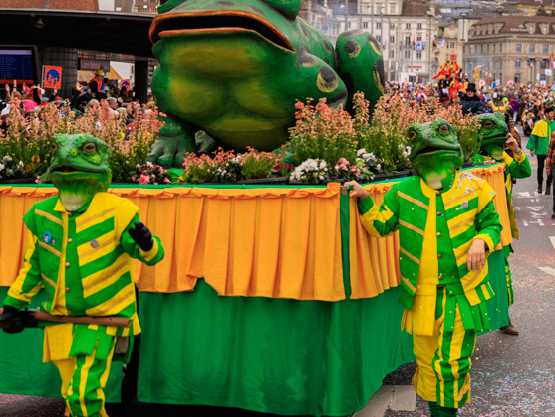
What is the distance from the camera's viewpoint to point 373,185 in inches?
240

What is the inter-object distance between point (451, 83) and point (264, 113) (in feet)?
29.2

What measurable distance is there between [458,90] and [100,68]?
29.1 m

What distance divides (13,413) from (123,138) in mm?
2033

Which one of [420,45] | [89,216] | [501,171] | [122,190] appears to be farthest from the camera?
[420,45]

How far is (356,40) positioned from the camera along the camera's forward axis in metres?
8.22

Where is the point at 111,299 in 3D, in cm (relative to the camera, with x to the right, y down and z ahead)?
(-87, 48, 516)

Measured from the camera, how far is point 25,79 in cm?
2177

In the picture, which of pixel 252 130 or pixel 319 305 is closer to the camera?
pixel 319 305

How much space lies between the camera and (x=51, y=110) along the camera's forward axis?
7.09 meters

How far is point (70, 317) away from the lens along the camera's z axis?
512 centimetres

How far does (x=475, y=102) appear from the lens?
1462 centimetres

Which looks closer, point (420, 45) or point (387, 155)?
point (387, 155)

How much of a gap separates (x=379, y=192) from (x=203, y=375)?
5.16 feet

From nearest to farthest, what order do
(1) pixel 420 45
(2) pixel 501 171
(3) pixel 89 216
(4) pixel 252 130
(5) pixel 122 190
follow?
(3) pixel 89 216 → (5) pixel 122 190 → (4) pixel 252 130 → (2) pixel 501 171 → (1) pixel 420 45

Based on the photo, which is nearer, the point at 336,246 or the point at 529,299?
the point at 336,246

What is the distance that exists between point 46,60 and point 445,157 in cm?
2048

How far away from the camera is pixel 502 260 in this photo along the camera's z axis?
8.56 meters

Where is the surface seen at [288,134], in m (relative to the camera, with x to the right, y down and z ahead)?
(0.08, -0.56, 7.42)

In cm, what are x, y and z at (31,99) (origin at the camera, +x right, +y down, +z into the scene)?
(-336, -149, 1333)

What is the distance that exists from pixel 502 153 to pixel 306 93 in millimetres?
2825

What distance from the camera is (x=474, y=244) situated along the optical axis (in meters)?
5.57

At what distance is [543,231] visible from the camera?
15.4 metres
